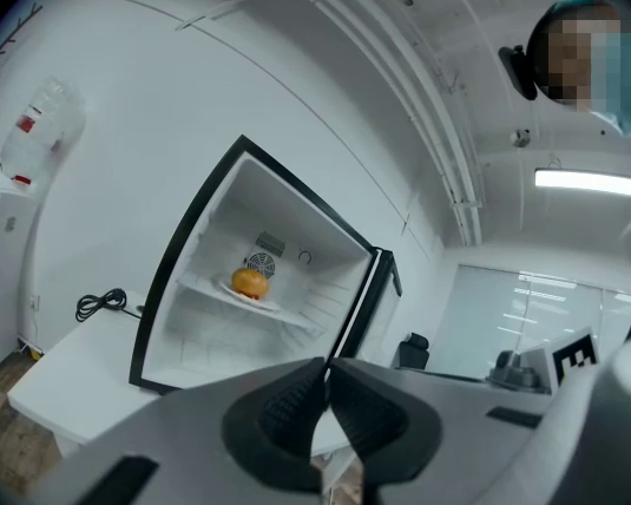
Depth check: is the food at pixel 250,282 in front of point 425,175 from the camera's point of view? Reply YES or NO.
YES
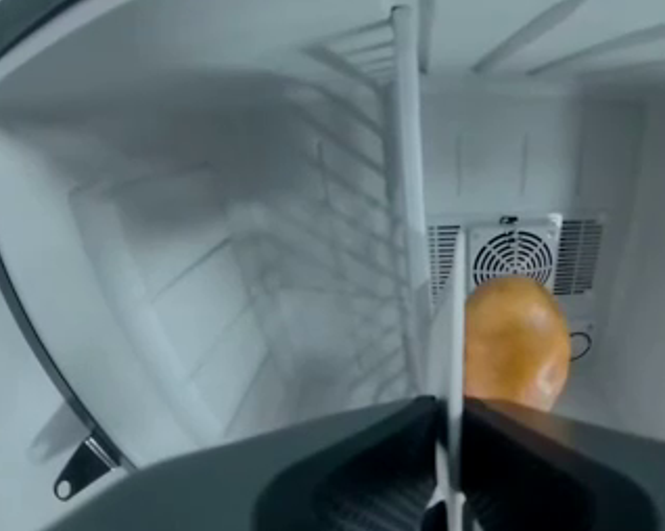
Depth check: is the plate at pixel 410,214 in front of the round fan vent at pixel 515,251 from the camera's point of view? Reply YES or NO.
YES
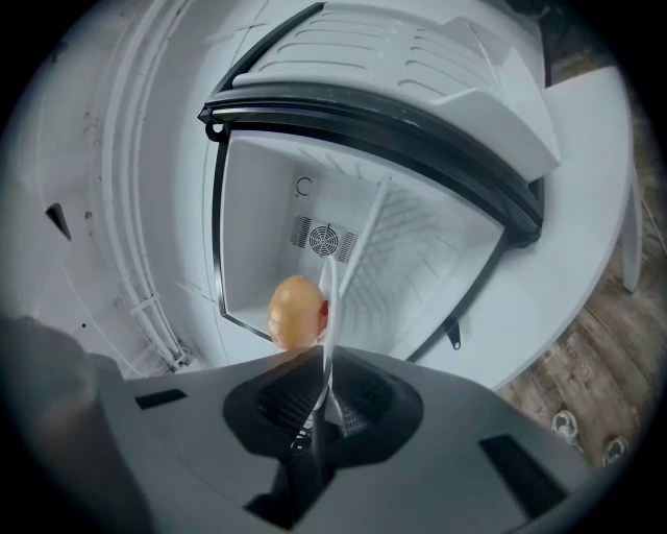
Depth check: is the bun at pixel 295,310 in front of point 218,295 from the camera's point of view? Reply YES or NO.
YES
